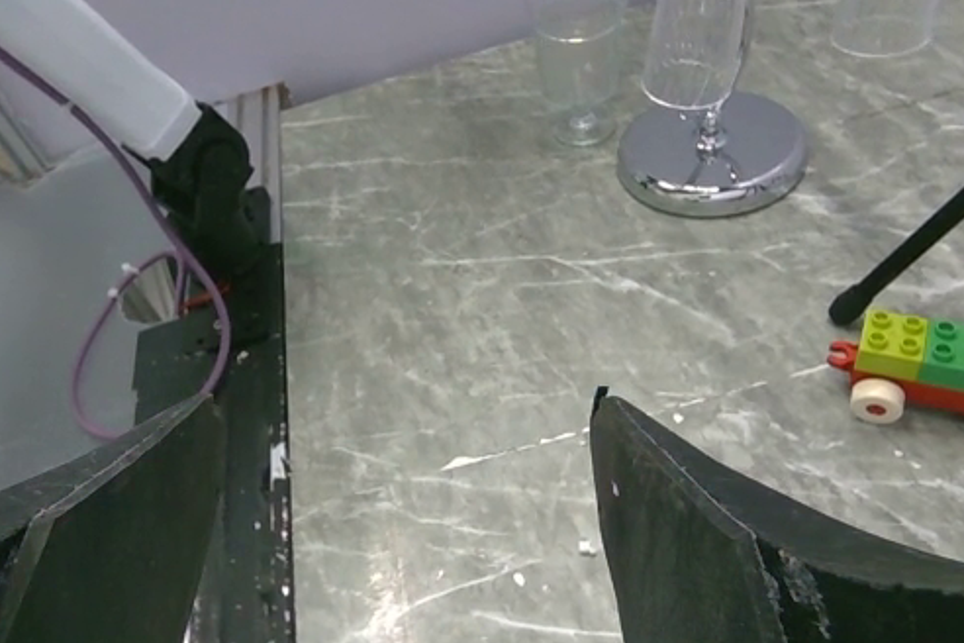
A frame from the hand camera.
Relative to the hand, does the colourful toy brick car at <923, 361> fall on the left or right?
right

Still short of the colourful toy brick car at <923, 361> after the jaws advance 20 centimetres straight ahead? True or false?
False.

